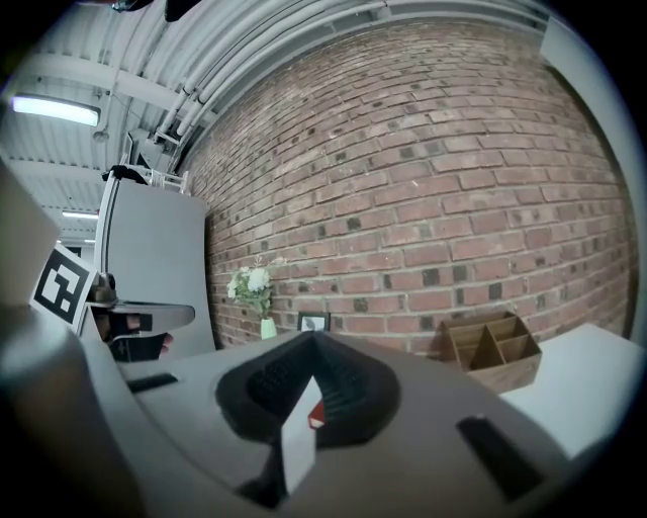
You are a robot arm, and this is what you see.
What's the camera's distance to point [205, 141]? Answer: 104.0 centimetres
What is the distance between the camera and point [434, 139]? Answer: 30.3 centimetres
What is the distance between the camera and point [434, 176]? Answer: 31.5 centimetres
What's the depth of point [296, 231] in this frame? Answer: 51.7 centimetres
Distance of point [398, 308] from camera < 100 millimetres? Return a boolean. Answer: false
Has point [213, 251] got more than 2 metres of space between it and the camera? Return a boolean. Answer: false
